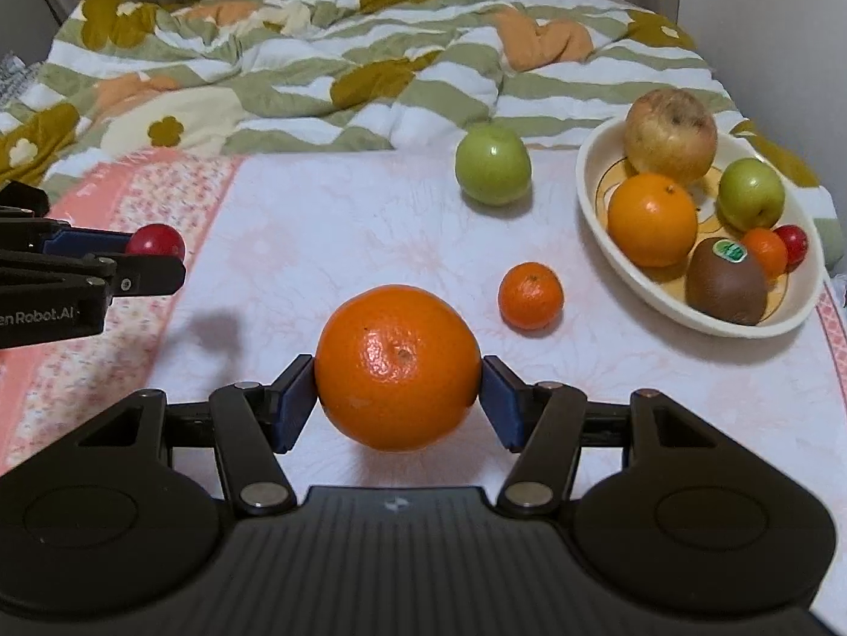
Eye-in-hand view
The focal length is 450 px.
**Question:** Suppose one were moved onto the camera's line of sight to the other, both keeping their distances. Which of the green apple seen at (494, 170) or the large orange seen at (396, 358) would do the blocking?
**Answer:** the large orange

**Question:** Rotate this image 180 degrees: would the large orange seen at (396, 358) then appear higher than the green apple?
**Answer:** yes

**Question:** Trimming the image upward from its lower edge, which of the green apple or the large orange seen at (396, 358) is the first to be trimmed off?
**Answer:** the large orange

